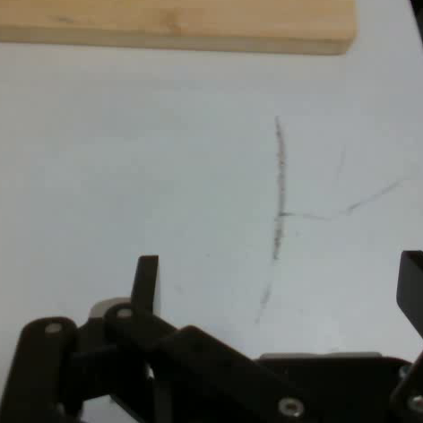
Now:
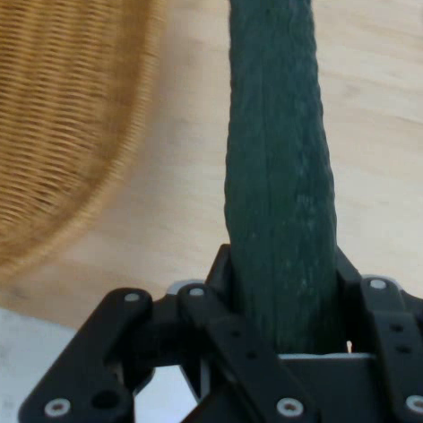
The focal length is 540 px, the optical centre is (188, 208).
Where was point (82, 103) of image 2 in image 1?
out of view
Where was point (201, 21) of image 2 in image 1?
out of view
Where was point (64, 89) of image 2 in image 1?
out of view
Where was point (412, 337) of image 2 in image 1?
on the gripper
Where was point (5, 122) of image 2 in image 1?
out of view
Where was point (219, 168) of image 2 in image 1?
out of view
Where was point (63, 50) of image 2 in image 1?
out of view
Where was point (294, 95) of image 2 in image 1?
out of view
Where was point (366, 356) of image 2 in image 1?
on the gripper
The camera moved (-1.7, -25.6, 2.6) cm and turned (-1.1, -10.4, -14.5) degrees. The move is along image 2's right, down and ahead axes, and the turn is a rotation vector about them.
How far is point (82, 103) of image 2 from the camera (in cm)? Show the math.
Match in image 1: out of view, so can't triangulate
Depth by eye ≈ 40.8 cm
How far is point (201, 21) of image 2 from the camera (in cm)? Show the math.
Match in image 1: out of view, so can't triangulate
Depth by eye ≈ 42.9 cm
